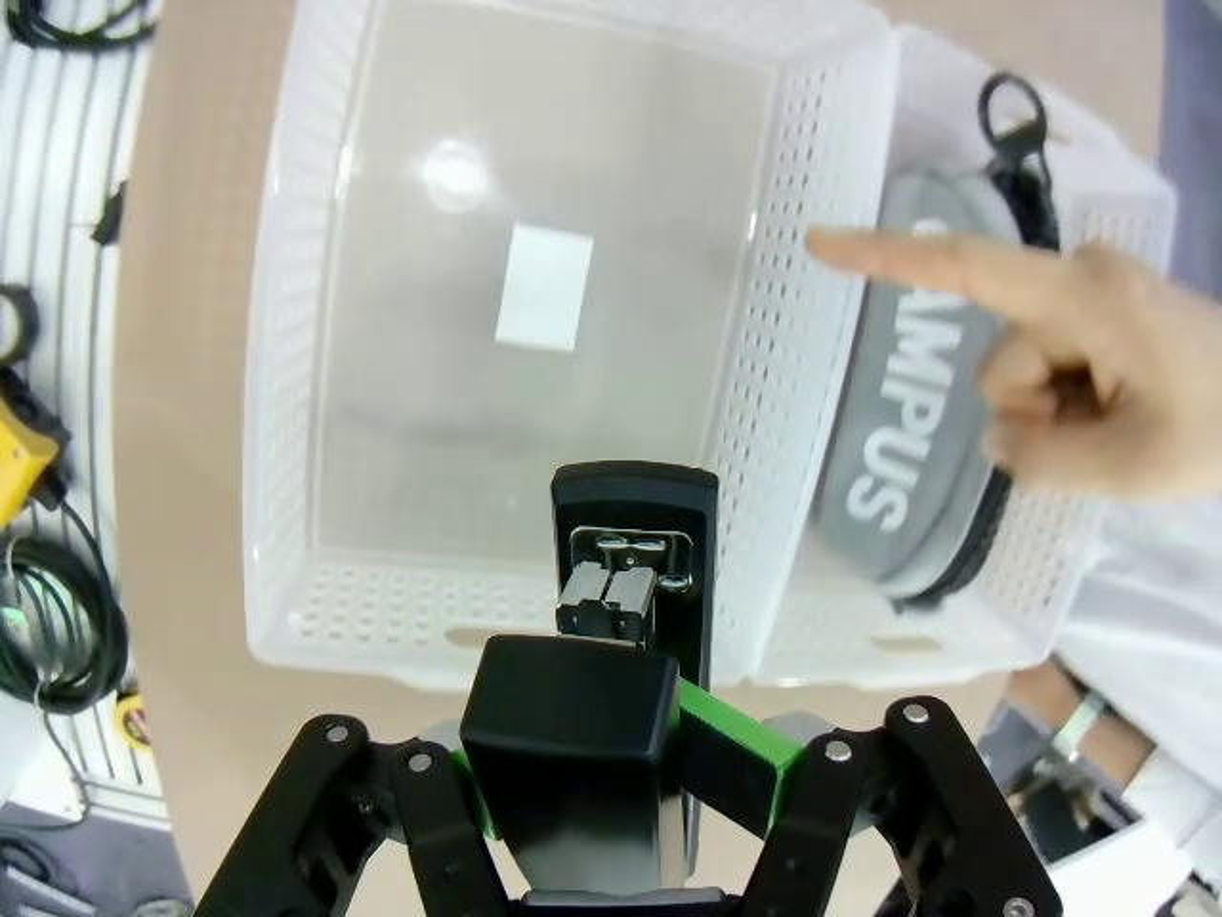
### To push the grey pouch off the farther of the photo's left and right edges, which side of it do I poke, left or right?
Right.

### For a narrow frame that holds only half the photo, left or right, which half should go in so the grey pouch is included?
Right.

